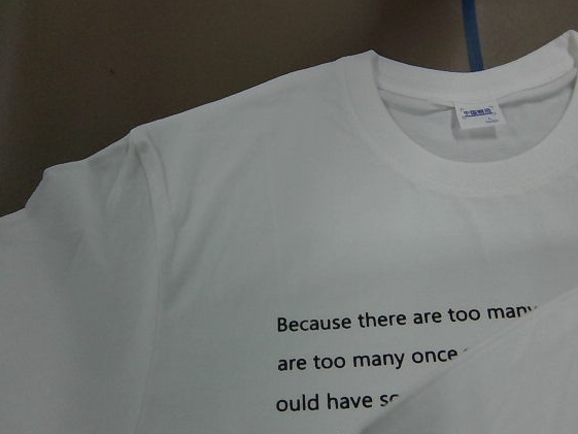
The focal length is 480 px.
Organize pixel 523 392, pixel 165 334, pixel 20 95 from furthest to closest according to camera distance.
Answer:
1. pixel 20 95
2. pixel 165 334
3. pixel 523 392

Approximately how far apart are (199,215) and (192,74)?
0.382ft

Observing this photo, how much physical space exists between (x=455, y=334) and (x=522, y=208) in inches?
3.81

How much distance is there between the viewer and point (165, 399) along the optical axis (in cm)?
28.6

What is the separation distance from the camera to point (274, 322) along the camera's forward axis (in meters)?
0.297

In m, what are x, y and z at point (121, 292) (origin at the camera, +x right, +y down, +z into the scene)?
(-0.108, 0.049, 0.312)

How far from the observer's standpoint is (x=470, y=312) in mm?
289

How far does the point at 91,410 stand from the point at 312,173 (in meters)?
0.203

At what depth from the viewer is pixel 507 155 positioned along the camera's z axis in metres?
0.325

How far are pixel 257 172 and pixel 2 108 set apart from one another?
0.674 ft

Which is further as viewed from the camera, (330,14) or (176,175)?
(330,14)

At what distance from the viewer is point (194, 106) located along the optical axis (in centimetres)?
35.7

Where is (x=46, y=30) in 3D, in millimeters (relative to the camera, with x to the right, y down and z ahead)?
(-196, -151, 393)

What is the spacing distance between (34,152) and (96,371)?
0.168 m

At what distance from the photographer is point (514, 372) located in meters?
0.250

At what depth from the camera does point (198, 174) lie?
0.337m

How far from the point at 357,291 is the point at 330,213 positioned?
5.5cm

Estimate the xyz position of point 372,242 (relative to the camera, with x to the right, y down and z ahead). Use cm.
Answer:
(5.5, 1.7, 31.0)

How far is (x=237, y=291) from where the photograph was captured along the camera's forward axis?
0.306m

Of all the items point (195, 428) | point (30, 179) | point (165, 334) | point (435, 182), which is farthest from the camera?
point (30, 179)

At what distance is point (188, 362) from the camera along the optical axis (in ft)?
0.960

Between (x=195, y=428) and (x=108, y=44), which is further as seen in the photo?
(x=108, y=44)

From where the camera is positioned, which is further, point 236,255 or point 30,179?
point 30,179
